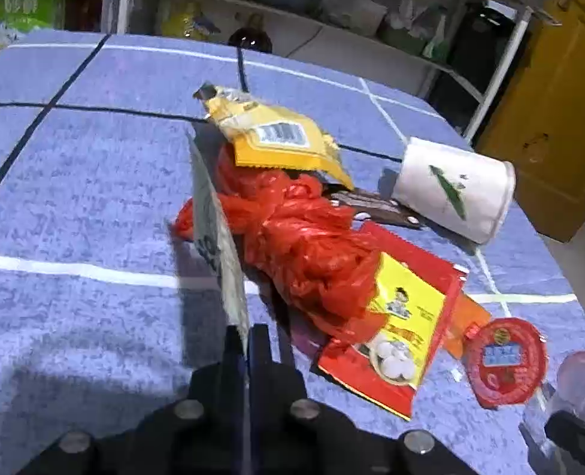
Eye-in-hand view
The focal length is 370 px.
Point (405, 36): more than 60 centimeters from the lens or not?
Yes
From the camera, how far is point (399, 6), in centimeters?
95.8 centimeters, roughly.
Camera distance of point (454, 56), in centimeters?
Close to 111.4 centimeters.
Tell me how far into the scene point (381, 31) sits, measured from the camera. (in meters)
Its depth is about 1.050 meters.
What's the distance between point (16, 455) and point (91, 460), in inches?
Approximately 2.6 inches.
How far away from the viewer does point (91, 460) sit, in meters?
Approximately 0.056 meters.
